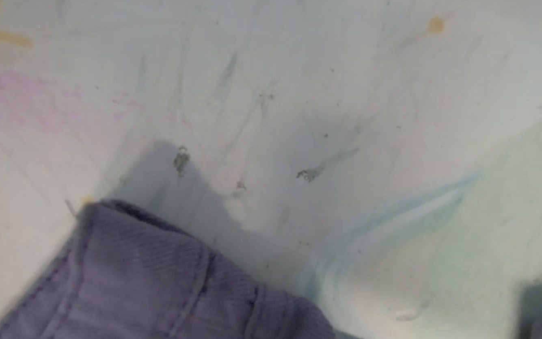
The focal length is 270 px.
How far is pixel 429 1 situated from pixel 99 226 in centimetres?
12.4

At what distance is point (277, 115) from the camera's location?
0.089 meters

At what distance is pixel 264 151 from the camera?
90 mm

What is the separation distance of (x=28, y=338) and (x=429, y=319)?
5.39 inches

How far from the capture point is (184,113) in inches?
3.60

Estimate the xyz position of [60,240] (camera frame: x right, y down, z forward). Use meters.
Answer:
(-0.067, 0.022, 0.096)

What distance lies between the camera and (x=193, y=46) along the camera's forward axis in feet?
0.297

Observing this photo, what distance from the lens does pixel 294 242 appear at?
0.297 ft

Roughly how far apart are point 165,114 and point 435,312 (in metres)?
0.111

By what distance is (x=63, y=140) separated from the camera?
0.094 m

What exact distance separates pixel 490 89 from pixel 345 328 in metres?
0.090

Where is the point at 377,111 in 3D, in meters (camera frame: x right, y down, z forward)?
(0.035, -0.017, 0.087)

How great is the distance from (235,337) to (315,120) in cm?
7.4

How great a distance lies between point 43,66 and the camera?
0.308ft

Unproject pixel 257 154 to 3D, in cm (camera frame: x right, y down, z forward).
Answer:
(-0.4, -0.4, 9.0)

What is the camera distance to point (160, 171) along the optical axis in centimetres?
9.3

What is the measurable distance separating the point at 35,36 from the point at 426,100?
0.398 ft

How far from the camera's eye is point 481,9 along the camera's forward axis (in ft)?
0.272
